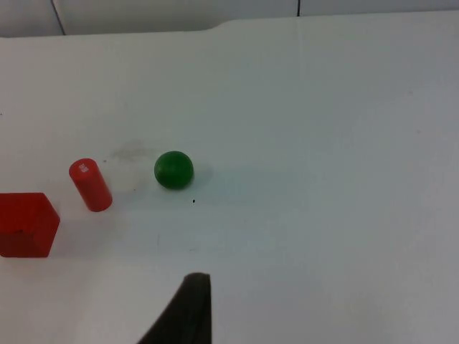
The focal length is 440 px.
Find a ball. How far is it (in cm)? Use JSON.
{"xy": [173, 170], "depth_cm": 48.0}
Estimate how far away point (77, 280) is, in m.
0.434
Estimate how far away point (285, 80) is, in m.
0.626
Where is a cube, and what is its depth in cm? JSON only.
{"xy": [26, 224], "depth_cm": 42.3}
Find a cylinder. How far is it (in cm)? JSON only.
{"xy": [90, 185], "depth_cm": 45.5}
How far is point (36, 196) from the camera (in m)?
0.445
